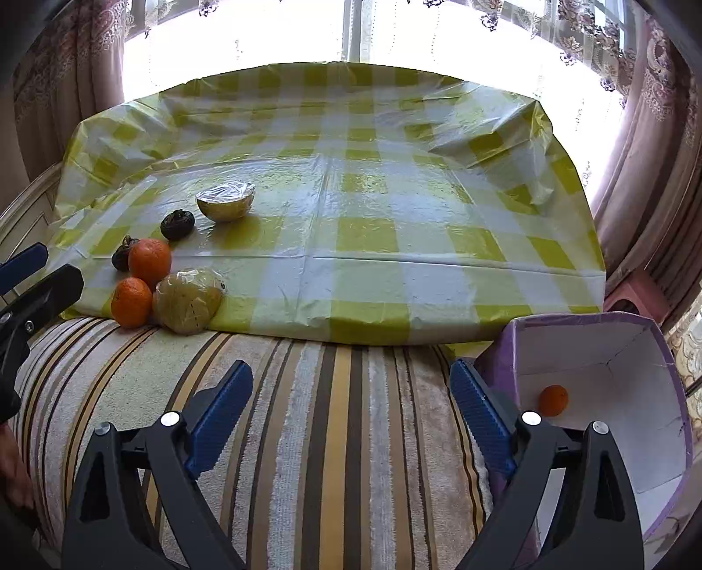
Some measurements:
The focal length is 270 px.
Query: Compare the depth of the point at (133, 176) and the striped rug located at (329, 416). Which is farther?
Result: It's the point at (133, 176).
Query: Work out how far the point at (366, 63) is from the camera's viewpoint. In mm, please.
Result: Close to 490 millimeters.
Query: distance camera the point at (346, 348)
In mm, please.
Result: Around 188 millimeters.
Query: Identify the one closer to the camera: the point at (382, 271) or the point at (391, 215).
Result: The point at (382, 271) is nearer.
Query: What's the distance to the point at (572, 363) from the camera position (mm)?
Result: It's roughly 262 millimeters from the lens.
